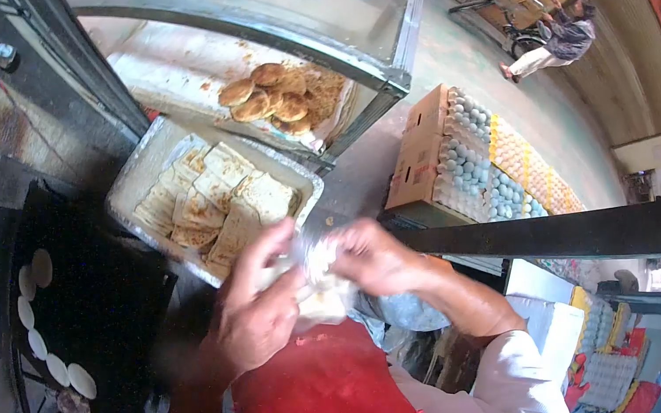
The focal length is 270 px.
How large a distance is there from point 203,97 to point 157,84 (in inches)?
6.04

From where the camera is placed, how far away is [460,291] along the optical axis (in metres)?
0.288

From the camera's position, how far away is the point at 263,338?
214 millimetres

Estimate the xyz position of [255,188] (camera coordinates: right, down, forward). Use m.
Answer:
(-0.251, -0.063, 0.878)

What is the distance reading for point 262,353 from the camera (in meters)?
0.220

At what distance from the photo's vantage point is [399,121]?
160.8 cm

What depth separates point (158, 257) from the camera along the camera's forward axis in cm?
62.5

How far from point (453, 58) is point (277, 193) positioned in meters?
2.123

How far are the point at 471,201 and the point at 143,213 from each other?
4.033ft

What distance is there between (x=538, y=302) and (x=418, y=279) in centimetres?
61.9

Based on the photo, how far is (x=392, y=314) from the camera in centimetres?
86.4

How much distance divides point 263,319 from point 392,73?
1.207 feet

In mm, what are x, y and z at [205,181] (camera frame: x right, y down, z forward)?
(-415, -85, 832)

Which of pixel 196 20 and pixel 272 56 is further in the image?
pixel 272 56

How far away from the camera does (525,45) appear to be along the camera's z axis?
1829mm

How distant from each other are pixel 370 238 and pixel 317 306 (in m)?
0.189

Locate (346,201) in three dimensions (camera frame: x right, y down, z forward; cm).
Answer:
(8.9, -3.0, 149.8)

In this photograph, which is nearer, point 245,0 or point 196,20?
point 196,20

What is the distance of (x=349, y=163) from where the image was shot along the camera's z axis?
1539 mm

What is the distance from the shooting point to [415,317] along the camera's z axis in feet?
2.789
